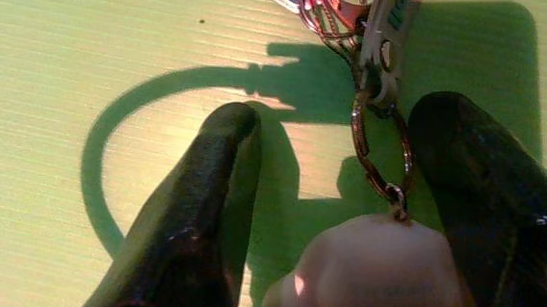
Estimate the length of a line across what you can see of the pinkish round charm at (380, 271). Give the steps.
Actual size ≈ 3.6 cm
Edges: (292, 271), (456, 271)
Size in pixels = 456 − 292 = 164 px
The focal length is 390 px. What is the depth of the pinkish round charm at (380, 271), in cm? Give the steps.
Distance = focal length × actual size ÷ size in pixels = 390 × 3.6 ÷ 164 = 8.6 cm
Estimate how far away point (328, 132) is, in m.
0.106
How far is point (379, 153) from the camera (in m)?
0.103
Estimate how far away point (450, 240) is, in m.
0.084
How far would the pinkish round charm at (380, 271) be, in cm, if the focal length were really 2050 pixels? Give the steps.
Distance = focal length × actual size ÷ size in pixels = 2050 × 3.6 ÷ 164 = 45.0 cm
